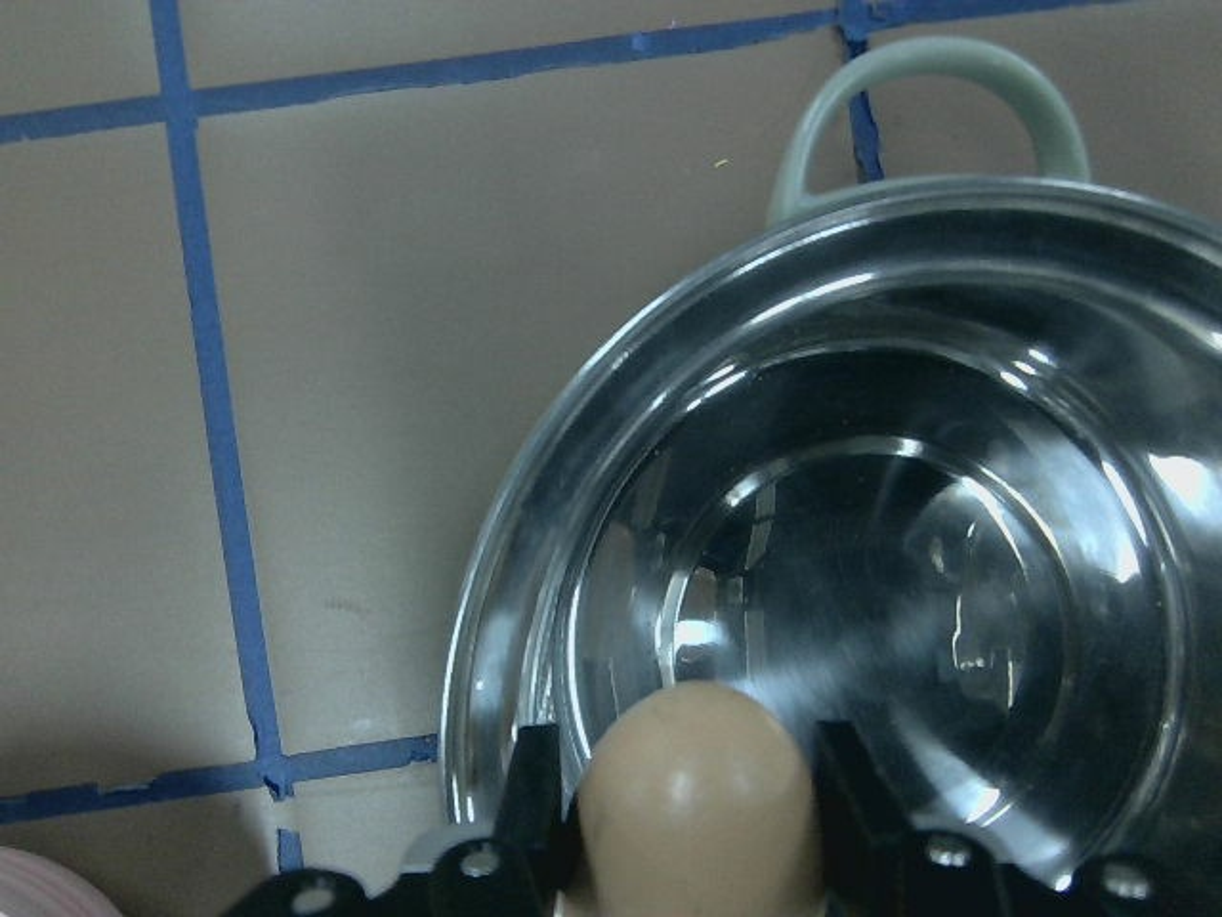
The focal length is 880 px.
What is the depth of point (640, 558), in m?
0.261
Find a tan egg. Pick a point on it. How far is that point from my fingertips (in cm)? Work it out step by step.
Where the fingertips would meet: pixel (684, 778), depth ≈ 16.0 cm
Tan egg: pixel (697, 793), depth ≈ 13.3 cm
Forward = object depth - fingertip depth = 13.3 - 16.0 = -2.7 cm
Right of the fingertips ≈ 0.0 cm
Down from the fingertips ≈ -0.8 cm
Total distance = √(forward² + right² + down²) = √((-2.7)² + 0.0² + (-0.8)²) = 2.8 cm
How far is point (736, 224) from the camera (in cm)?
31.4
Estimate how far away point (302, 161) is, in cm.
31.1
